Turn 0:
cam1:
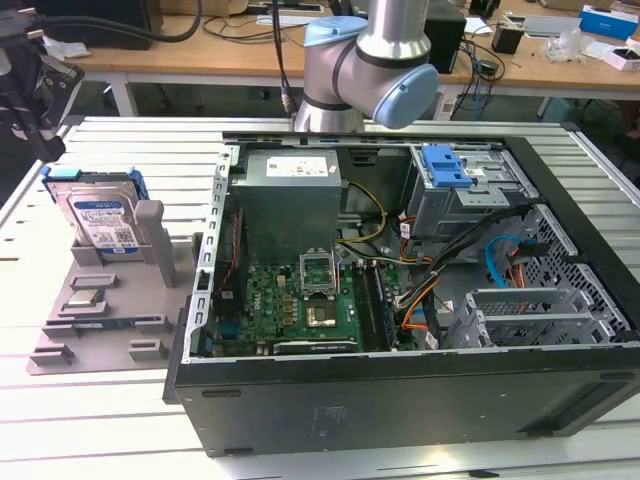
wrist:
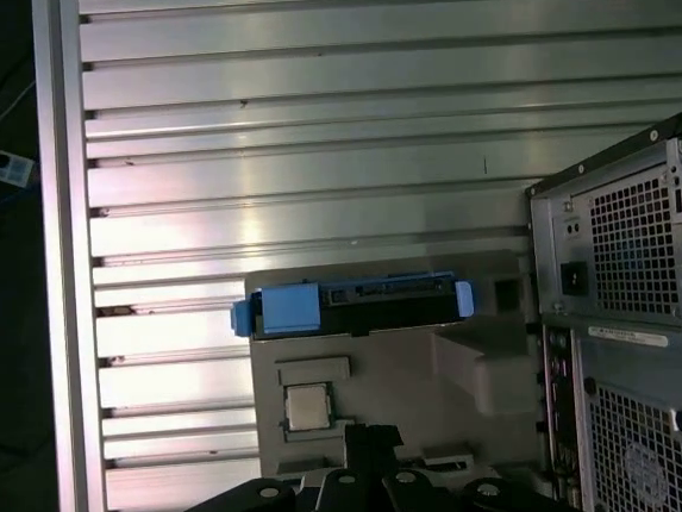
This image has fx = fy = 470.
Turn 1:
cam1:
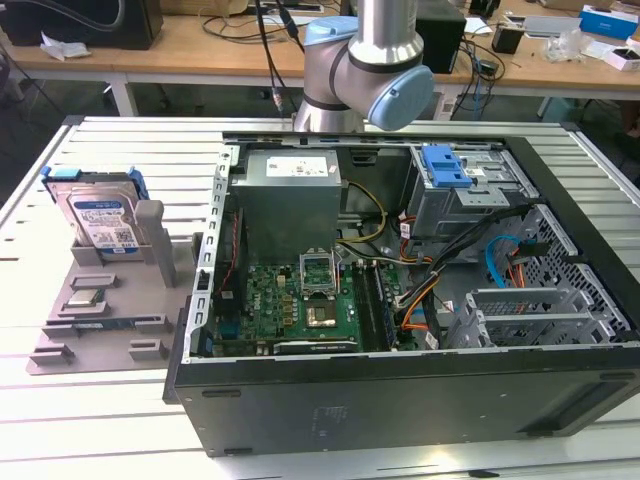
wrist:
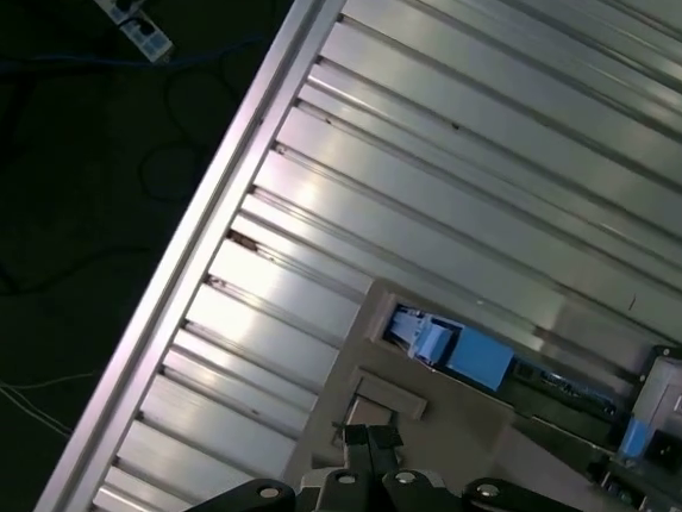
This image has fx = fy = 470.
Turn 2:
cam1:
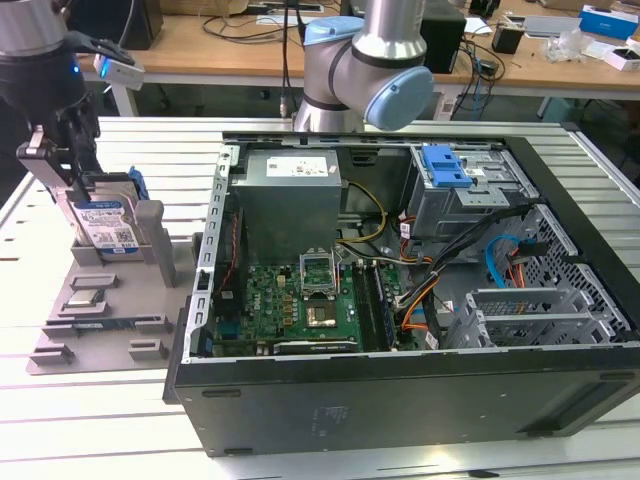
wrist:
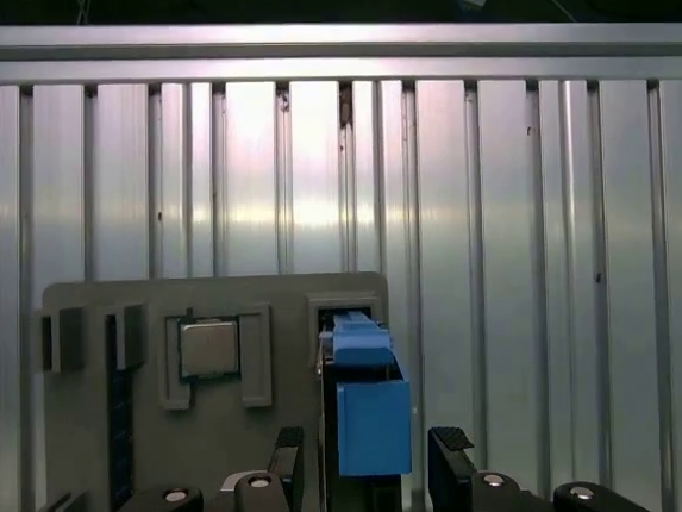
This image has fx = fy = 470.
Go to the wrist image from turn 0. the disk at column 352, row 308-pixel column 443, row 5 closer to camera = disk at column 352, row 308
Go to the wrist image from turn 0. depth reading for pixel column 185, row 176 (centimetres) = 38.3
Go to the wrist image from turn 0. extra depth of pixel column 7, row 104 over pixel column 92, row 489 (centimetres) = 85.0
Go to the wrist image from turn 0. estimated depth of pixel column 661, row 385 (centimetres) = 23.9
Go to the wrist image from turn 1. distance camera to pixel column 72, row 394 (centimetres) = 115.9
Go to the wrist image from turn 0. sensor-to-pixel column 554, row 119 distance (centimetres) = 39.4
